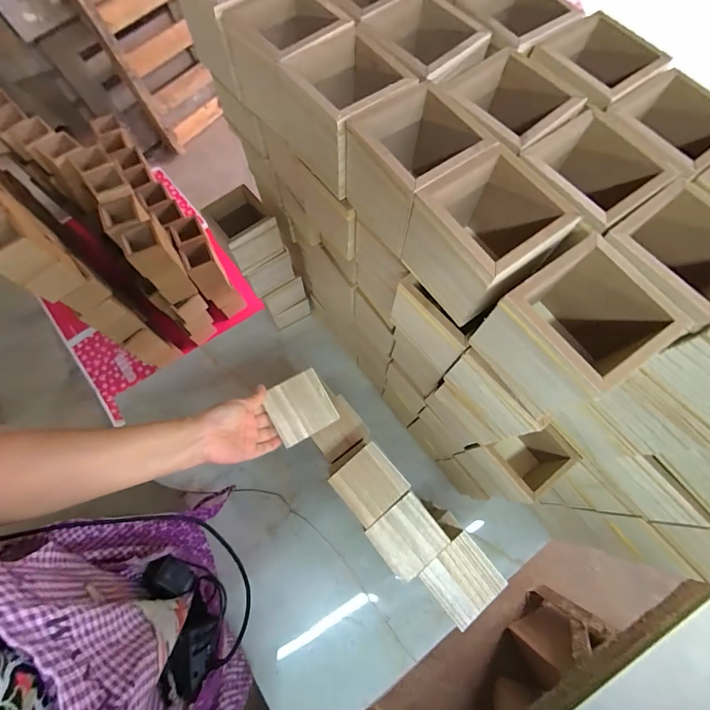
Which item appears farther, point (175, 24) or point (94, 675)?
point (175, 24)

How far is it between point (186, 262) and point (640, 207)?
1.212 meters

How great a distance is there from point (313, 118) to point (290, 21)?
0.539 feet

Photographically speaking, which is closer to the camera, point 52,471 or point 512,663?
point 52,471

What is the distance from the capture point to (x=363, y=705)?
0.737m

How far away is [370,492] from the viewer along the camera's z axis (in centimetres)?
55.2

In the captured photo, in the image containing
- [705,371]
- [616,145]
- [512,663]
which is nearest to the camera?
[705,371]

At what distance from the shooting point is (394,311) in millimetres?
412

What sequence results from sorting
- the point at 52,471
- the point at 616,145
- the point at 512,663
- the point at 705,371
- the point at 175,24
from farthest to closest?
the point at 175,24, the point at 512,663, the point at 52,471, the point at 616,145, the point at 705,371

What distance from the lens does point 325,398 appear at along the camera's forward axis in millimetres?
571

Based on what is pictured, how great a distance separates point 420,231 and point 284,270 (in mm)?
488

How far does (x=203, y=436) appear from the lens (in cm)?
45.6

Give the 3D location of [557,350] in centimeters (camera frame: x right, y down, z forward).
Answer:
(13.3, -0.3, 24.1)

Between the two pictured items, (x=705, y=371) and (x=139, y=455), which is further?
(x=139, y=455)

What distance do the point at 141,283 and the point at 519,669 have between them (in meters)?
1.727

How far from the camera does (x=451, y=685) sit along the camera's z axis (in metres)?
1.226

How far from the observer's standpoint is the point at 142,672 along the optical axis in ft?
1.019

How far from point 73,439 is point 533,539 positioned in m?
0.848

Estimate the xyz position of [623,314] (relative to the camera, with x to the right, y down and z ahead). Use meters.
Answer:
(0.202, -0.030, 0.277)

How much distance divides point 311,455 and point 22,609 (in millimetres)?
632

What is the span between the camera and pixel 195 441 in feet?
1.472

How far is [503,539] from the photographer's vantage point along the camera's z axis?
81.5cm

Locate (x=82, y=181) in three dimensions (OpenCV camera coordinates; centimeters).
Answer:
(-80.9, -51.6, 109.3)
